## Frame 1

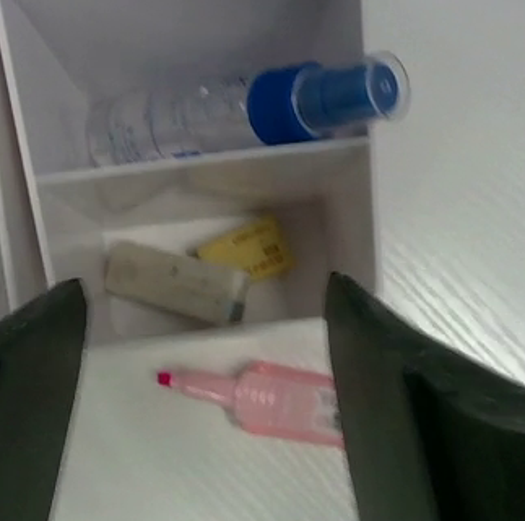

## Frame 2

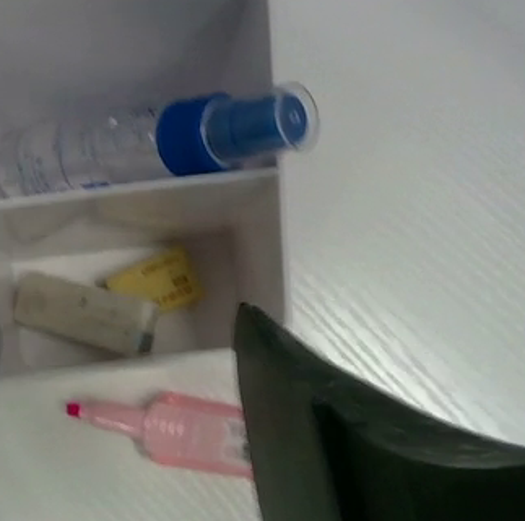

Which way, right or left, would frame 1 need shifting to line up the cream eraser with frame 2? left
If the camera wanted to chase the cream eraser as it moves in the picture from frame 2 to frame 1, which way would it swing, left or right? right
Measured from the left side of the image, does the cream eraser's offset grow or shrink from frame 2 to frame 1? grow
